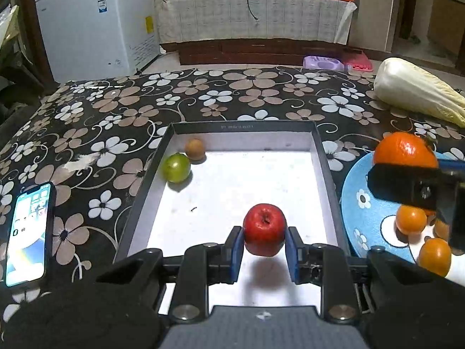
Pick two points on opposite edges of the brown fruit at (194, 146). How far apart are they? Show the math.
Actual size: about 2.7 cm
Edges: (192, 138), (197, 160)
Size in pixels = sqrt((197 - 192)^2 + (160 - 138)^2) = 23 px
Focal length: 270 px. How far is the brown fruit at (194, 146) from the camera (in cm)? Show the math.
Depth = focal length * actual size / size in pixels = 270 * 2.7 / 23 = 31.7 cm
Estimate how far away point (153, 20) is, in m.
1.751
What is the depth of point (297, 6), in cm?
143.4
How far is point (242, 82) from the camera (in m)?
0.482
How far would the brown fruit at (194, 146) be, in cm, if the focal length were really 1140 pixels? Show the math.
Depth = focal length * actual size / size in pixels = 1140 * 2.7 / 23 = 133.8 cm
